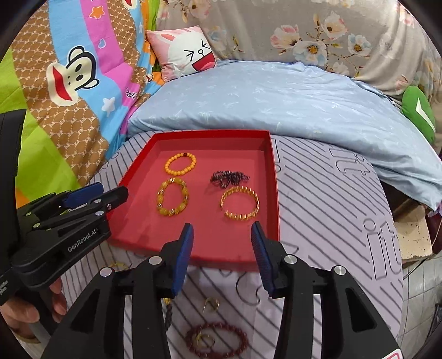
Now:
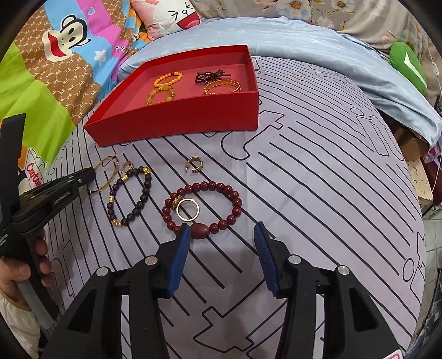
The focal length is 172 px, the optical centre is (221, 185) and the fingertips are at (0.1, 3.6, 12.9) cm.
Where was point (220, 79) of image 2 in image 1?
[238, 186]
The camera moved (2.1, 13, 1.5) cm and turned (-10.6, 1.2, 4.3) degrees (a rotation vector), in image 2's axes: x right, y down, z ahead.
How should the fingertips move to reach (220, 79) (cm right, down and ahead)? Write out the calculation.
Same point in image 1: (238, 186)
Lens distortion: too large to triangulate
Depth ≈ 25.2 cm
Right of the camera ≈ -0.2 cm
Down from the camera ≈ -18.0 cm
Offset = (right, down, depth) − fingertips = (-0.2, -18.0, 25.2) − (0.1, 3.6, 12.9) = (-0.3, -21.6, 12.3) cm
If I closed now, would that point be between the fingertips? no
